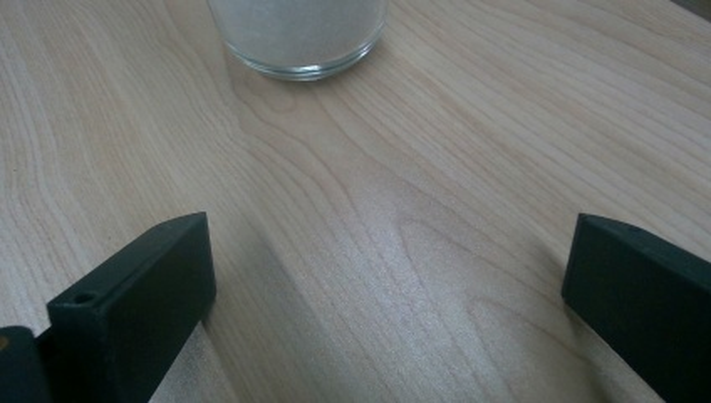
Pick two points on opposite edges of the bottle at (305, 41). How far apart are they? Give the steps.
Actual size ≈ 4.6 cm
Edges: (223, 41), (376, 41)
Size in pixels = 376 - 223 = 153 px
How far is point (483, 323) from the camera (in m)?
0.085
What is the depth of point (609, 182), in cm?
10.2
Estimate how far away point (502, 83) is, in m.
0.118
